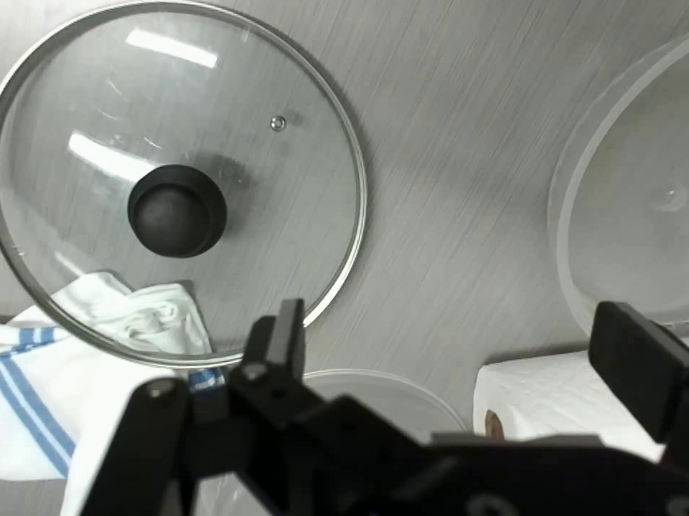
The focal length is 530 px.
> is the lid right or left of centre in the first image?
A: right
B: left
B
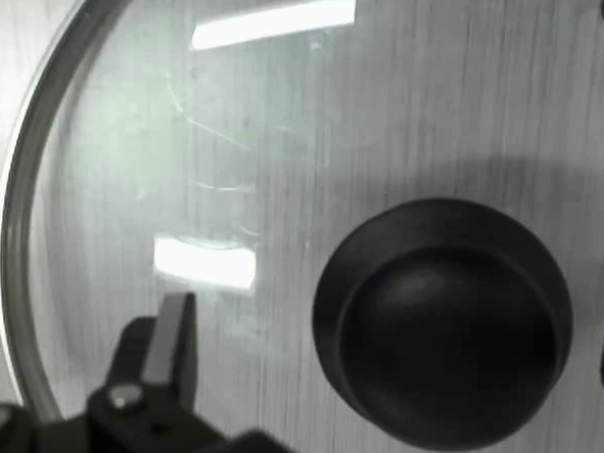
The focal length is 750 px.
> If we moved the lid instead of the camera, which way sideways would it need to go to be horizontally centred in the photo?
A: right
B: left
B
